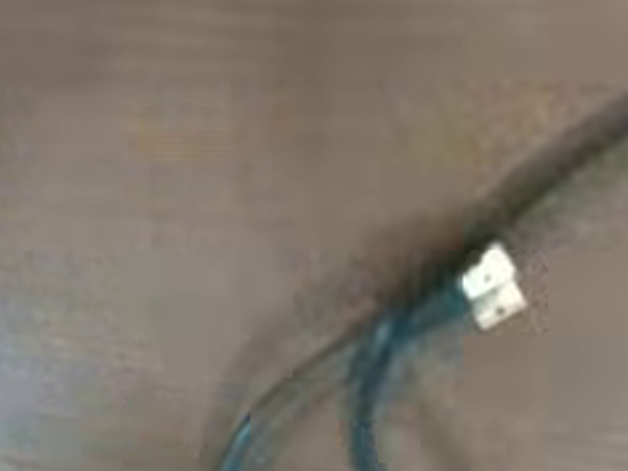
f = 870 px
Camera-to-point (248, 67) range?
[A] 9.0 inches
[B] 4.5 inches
A
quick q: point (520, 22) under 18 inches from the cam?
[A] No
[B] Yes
B
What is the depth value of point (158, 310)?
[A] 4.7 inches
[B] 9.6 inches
B
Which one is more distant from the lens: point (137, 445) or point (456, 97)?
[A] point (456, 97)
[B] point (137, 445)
B
